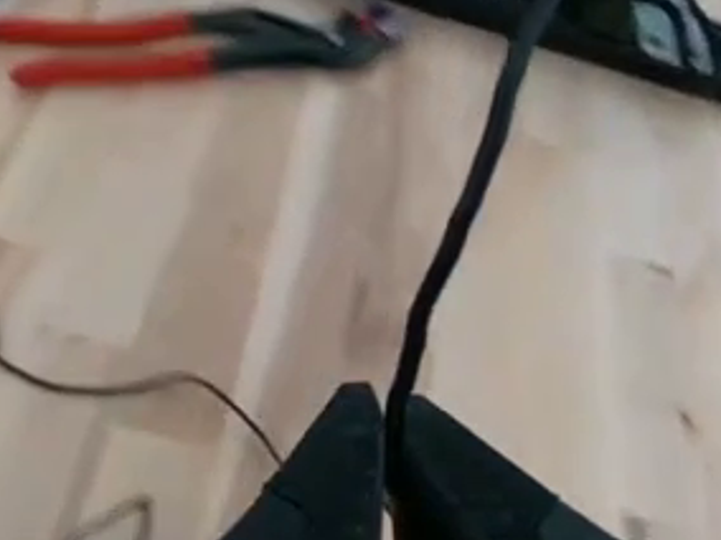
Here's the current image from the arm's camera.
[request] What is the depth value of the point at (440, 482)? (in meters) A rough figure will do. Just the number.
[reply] 0.08
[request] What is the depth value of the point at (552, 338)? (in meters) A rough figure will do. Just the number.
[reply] 0.41
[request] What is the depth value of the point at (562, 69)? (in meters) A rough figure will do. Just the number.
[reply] 0.56
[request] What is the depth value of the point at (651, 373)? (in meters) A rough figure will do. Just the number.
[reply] 0.42
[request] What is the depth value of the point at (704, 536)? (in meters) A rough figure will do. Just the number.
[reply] 0.37
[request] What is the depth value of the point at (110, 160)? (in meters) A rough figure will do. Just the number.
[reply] 0.40
